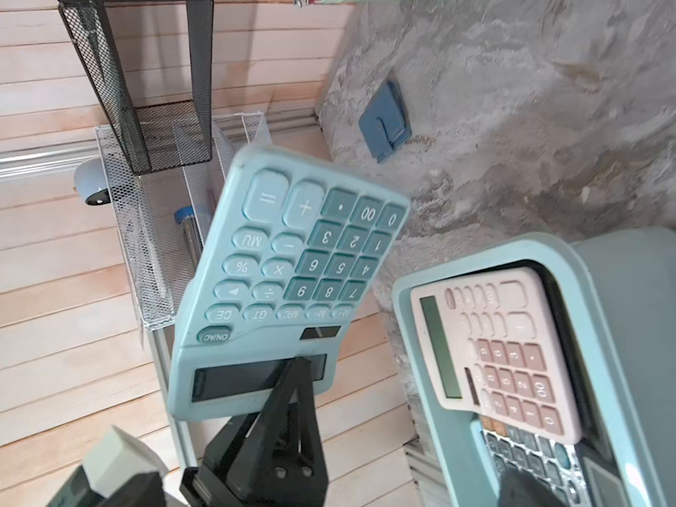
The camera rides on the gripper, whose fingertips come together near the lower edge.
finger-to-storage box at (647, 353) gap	23.4 cm
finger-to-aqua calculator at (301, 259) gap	11.6 cm
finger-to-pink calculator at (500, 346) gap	23.9 cm
